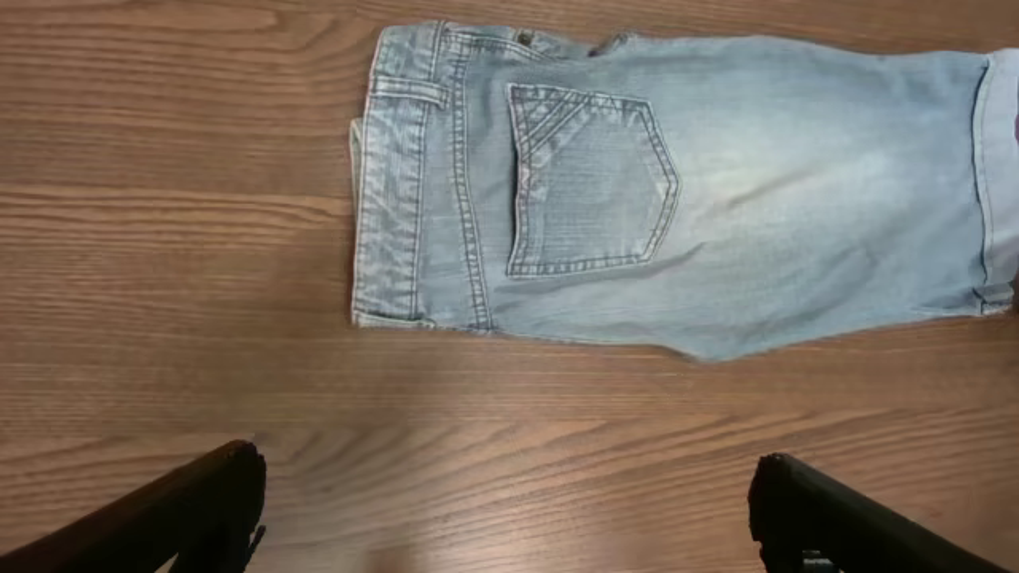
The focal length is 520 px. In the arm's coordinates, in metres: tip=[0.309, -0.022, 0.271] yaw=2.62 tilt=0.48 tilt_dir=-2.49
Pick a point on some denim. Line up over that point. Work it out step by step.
Denim: pixel (717, 198)
Spot straight below the gripper: (434, 329)
Error right in the image ≈ 0.212 m
Error up in the image ≈ 0.097 m
Image right, in the arm's axes = (cos(yaw), sin(yaw)) = (cos(2.62), sin(2.62)) = (-0.867, 0.498)
Image up, in the arm's axes = (-sin(yaw), cos(yaw)) = (-0.498, -0.867)
Move = error right × image right + error up × image up = 0.212 × (-0.867, 0.498) + 0.097 × (-0.498, -0.867) = (-0.232, 0.021) m
Goal = tip + move = (0.309, -0.022) + (-0.232, 0.021) = (0.077, -0.001) m
Length of the move = √((-0.232)² + 0.021²) = 0.233 m
Lined up to begin with (within 0.02 m)? 0.233 ≥ 0.02, so no
